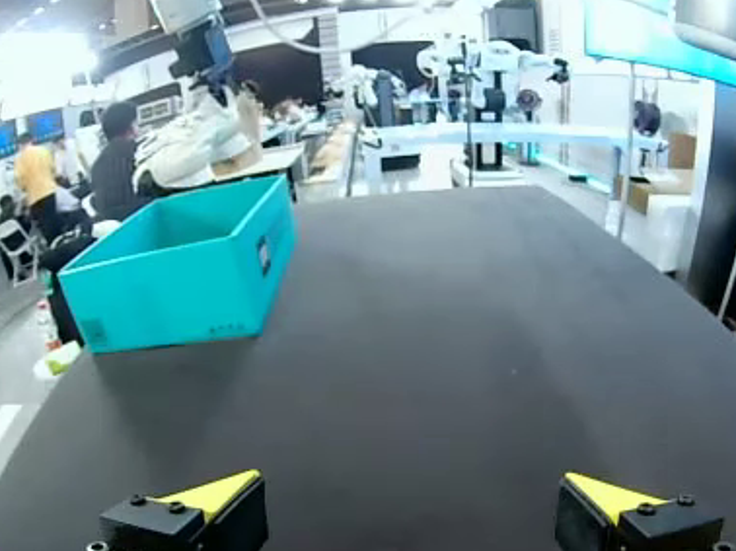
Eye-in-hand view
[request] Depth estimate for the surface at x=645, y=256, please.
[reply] about 6.0 feet
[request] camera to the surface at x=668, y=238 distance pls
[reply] about 5.6 feet
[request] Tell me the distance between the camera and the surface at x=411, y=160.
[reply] about 15.9 feet
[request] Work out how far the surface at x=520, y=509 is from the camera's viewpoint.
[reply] about 0.9 feet
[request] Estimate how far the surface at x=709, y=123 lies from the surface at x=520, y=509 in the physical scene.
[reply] about 6.5 feet
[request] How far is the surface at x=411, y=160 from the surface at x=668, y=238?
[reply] about 11.5 feet
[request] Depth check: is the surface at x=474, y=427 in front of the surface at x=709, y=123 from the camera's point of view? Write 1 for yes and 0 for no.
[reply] 1
